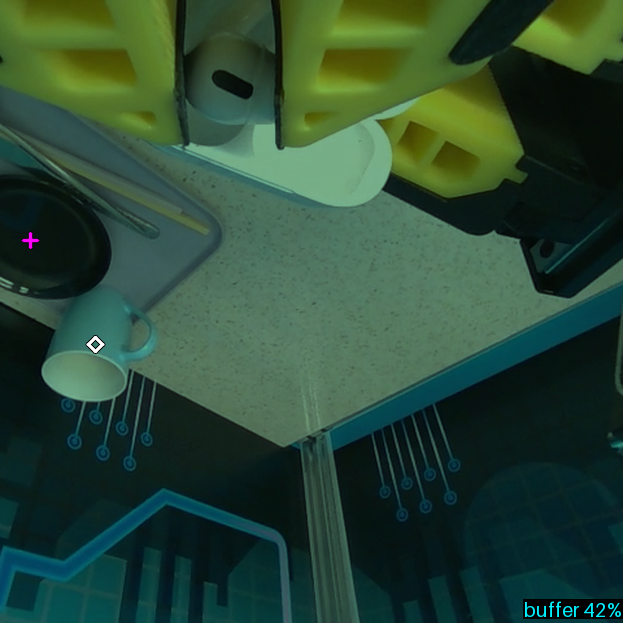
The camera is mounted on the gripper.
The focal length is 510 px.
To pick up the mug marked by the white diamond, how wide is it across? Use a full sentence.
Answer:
Width-wise, the mug marked by the white diamond comes in at 8.7 centimeters.
